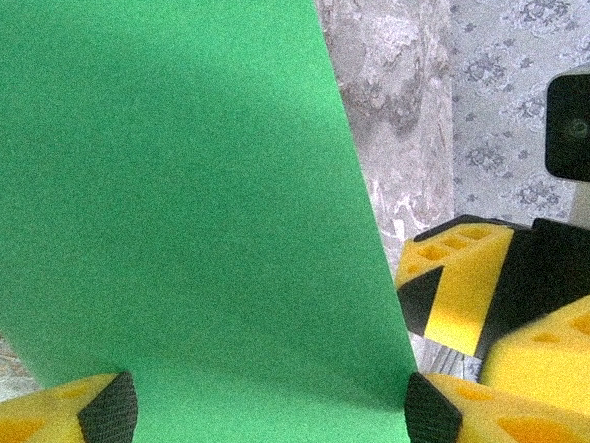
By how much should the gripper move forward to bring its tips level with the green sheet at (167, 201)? Approx. 0.006 m
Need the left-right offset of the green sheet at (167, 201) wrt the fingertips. Left: 0.020 m
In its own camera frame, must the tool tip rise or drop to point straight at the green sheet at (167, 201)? Up
